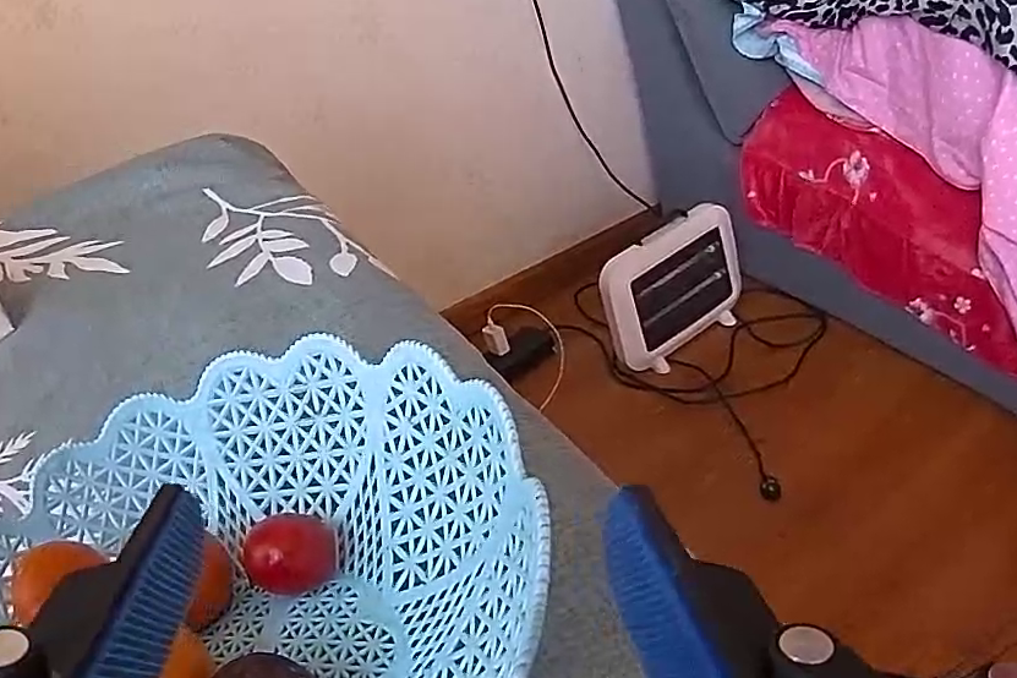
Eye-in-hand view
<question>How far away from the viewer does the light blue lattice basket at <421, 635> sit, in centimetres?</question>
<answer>The depth is 20.4 centimetres.</answer>
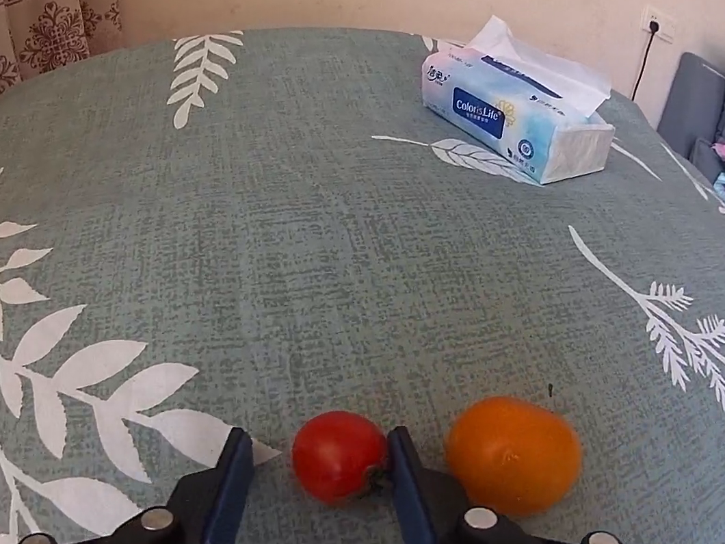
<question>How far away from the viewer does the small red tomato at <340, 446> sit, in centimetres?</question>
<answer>The depth is 11.0 centimetres.</answer>
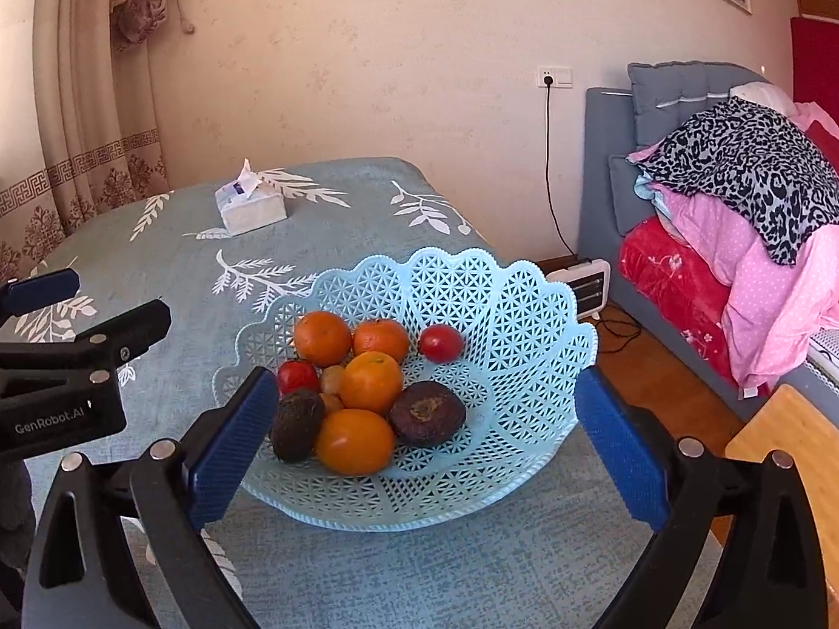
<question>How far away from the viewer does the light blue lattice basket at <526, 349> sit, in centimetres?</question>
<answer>The depth is 22.9 centimetres.</answer>
